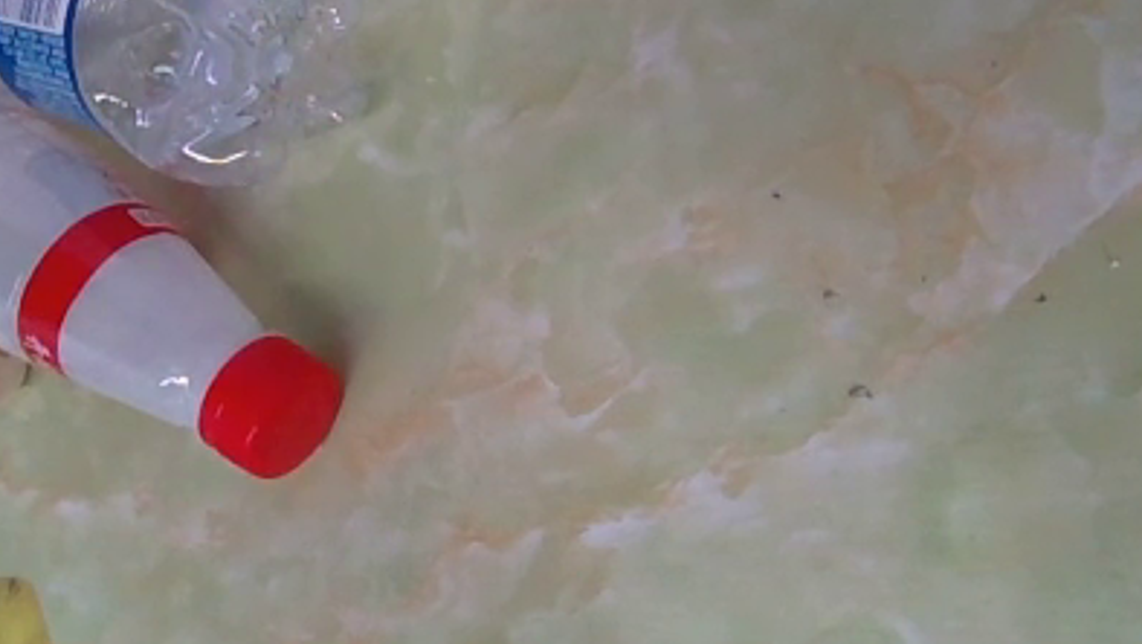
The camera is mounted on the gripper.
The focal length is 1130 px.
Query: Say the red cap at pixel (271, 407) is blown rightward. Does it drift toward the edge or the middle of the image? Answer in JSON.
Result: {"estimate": "the middle"}
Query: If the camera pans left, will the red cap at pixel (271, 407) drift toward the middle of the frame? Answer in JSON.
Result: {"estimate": "yes"}
